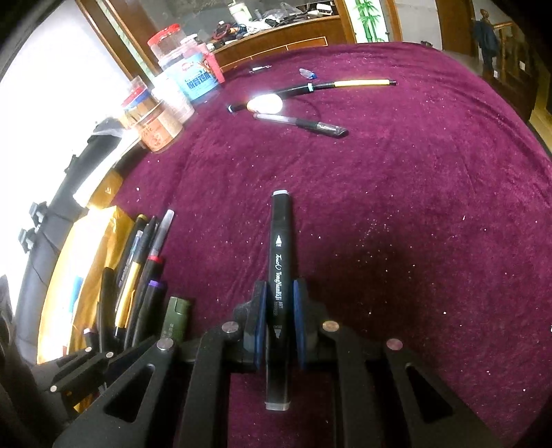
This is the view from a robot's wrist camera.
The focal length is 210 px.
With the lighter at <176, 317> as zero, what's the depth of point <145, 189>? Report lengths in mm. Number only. 147
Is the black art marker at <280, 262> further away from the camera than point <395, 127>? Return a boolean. false
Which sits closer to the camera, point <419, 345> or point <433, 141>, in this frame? point <419, 345>
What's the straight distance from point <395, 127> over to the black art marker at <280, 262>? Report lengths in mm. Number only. 177
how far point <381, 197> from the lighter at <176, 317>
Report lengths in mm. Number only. 176
